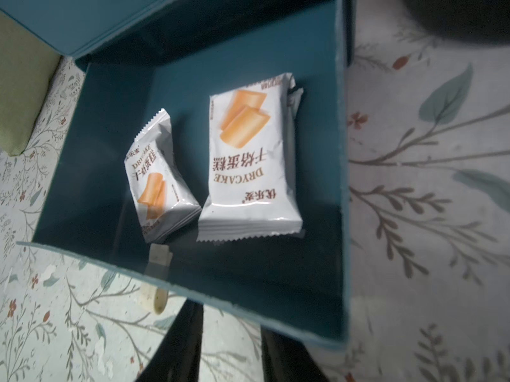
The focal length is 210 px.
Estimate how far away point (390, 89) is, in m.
0.120
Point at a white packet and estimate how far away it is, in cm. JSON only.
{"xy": [167, 207], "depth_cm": 14.2}
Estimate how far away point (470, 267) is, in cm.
8.6
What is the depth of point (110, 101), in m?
0.183
